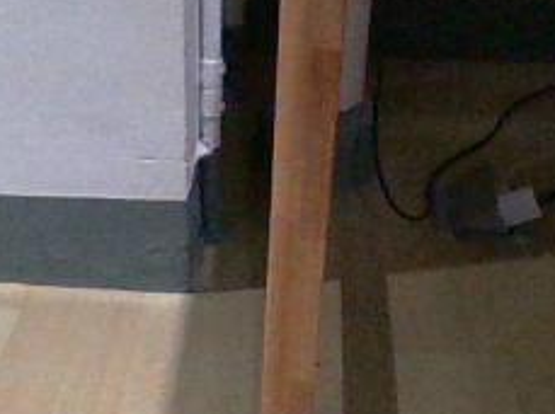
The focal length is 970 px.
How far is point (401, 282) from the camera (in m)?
1.045
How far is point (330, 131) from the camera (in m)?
0.597
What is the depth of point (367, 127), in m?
1.275
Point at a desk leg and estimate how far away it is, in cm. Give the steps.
Pixel: (301, 122)
Opposite edges: (278, 67), (341, 70)
Size in pixels = sqrt((341 - 278)^2 + (70 - 67)^2) = 63 px
Actual size ≈ 3.8 cm
Depth = focal length * actual size / size in pixels = 970 * 3.8 / 63 = 58.5 cm
